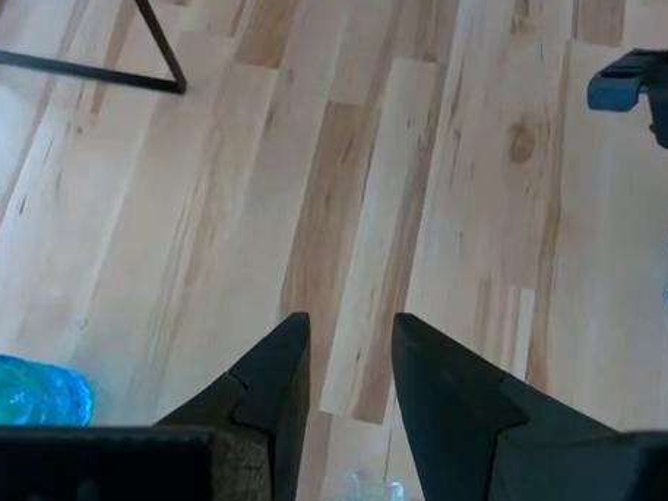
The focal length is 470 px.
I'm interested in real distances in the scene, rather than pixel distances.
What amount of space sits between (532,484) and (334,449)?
0.923 ft

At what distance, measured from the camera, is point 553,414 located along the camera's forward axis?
63mm

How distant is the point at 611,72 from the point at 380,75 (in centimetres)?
16.1

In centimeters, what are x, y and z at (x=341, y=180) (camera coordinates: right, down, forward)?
(0.5, -5.3, 35.8)

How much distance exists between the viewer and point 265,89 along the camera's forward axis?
14.82 inches

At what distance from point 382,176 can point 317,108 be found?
0.246 feet

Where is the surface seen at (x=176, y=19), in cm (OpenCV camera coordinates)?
(-13.4, -19.5, 39.2)

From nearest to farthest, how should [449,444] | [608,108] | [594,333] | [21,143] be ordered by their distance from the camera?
1. [449,444]
2. [608,108]
3. [594,333]
4. [21,143]

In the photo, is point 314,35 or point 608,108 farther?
point 314,35

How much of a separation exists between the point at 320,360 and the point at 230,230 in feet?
0.379

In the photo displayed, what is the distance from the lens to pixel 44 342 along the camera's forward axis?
32.8 centimetres

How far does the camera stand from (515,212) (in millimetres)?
352

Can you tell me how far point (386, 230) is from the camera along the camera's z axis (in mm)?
349

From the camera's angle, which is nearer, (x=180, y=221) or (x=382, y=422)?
(x=382, y=422)

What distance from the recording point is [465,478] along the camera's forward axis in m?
0.069

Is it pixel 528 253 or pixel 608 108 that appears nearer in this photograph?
pixel 608 108

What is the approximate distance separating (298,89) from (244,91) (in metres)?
0.043

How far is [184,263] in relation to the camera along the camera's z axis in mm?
343

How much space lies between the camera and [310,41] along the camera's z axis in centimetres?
38.7

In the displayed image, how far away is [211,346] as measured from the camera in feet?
1.078

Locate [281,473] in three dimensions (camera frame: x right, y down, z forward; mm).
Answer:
(-7, 31, 65)

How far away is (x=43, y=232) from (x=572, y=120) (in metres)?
0.413

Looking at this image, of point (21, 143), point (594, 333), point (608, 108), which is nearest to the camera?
point (608, 108)
